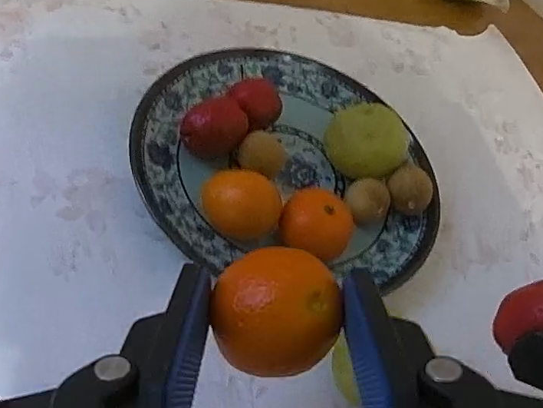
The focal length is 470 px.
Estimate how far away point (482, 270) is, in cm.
26.5
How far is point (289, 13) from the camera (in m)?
0.39
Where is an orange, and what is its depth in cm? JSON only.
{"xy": [276, 304], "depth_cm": 11.0}
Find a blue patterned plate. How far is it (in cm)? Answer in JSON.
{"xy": [169, 176], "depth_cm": 23.4}
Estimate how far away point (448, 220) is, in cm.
28.3
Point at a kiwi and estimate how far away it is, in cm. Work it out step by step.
Location: (408, 186)
Opposite edges: (393, 206), (426, 173)
Span in the image = √((426 − 393)² + (206 − 173)²) = 47 px
Real span ≈ 2.6 cm
Depth = focal length × real span ÷ span in the image = 470 × 2.6 ÷ 47 = 26.0 cm
